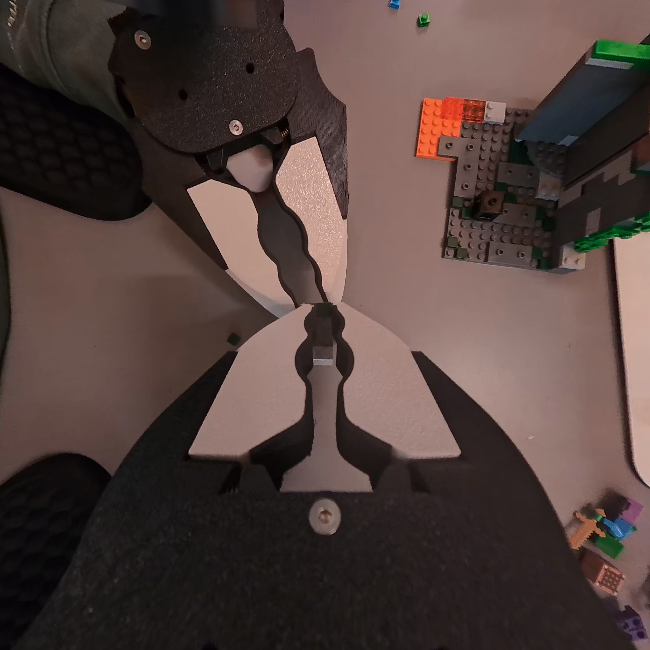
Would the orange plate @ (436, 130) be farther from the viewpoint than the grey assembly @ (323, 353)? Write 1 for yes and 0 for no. 1
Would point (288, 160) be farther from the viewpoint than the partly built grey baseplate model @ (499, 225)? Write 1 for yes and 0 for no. 0
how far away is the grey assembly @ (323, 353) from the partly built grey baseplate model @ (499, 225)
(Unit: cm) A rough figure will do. About 18 cm, straight-line.
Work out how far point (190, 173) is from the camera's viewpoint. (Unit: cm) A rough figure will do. I'd estimate 13 cm.
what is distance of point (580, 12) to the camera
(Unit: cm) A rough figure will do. I'd say 23 cm.
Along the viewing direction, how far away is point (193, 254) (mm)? Estimated at 224 mm.
